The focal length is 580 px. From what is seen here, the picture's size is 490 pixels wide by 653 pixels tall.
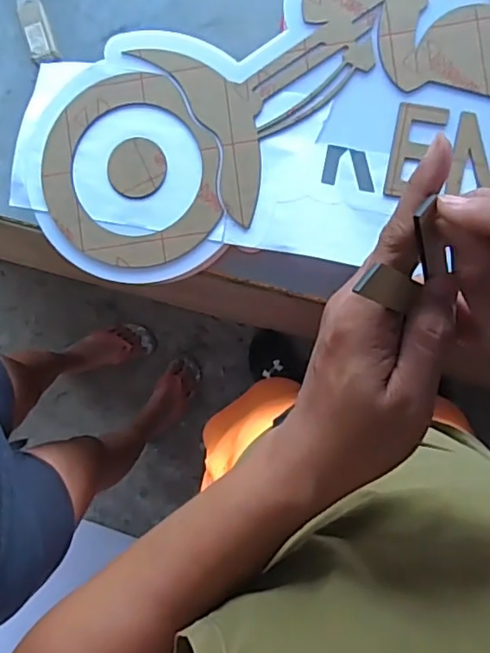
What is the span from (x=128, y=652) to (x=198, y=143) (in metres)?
0.54

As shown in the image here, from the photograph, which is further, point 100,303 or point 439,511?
point 100,303

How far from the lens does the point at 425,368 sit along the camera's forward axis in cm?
26.7

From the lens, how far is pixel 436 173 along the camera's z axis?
0.838ft

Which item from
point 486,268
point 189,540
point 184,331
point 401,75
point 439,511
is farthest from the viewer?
point 184,331

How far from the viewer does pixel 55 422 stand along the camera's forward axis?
4.972ft

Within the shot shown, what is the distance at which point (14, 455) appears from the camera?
2.328ft

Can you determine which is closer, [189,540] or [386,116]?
[189,540]

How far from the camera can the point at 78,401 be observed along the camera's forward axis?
4.948 ft

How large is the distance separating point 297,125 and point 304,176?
62 millimetres

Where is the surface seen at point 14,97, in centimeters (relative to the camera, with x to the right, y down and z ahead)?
(-31.6, -31.4, 77.2)

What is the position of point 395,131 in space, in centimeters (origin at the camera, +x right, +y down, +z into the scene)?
(17.4, -22.8, 67.2)

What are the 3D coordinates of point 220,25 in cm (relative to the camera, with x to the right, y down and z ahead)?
(-3.3, -40.0, 75.3)

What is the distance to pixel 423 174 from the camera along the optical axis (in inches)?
10.13

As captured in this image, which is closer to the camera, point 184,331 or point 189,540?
point 189,540

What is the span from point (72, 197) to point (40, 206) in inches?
1.73

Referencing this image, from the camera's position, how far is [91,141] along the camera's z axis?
705 mm

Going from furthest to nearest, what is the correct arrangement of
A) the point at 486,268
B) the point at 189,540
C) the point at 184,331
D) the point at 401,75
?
the point at 184,331
the point at 401,75
the point at 189,540
the point at 486,268

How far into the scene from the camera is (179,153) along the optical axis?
69.2cm

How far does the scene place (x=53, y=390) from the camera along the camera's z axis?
4.967 ft

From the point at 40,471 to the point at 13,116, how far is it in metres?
0.48

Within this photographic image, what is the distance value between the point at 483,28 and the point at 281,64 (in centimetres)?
23.5

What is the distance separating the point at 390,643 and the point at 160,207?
54.1cm
